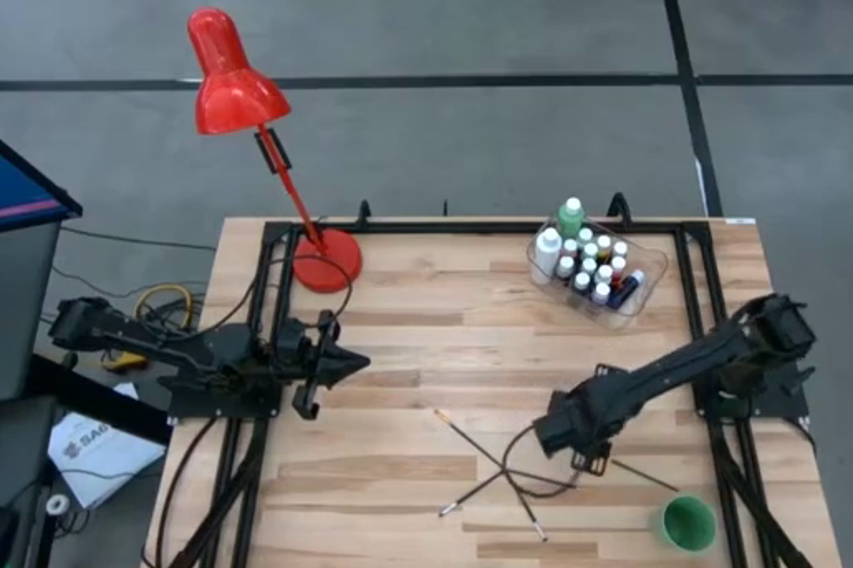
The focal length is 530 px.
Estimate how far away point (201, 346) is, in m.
0.85
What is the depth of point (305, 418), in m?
0.79
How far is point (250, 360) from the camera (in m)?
0.79
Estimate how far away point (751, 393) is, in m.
0.90
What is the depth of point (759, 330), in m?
0.69
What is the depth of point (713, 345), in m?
0.65
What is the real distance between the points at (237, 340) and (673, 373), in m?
0.60
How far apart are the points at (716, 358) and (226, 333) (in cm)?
67.4
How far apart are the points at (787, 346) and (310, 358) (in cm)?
68.2
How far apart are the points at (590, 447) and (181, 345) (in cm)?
67.9
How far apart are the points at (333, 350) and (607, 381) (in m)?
0.42
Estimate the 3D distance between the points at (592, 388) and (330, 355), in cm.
41.1
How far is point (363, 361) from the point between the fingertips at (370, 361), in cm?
1.1
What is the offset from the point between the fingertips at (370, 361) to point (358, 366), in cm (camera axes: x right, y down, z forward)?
-1.8, 0.8, -0.2
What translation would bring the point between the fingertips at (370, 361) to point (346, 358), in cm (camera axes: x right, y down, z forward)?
-3.8, -0.5, 0.4
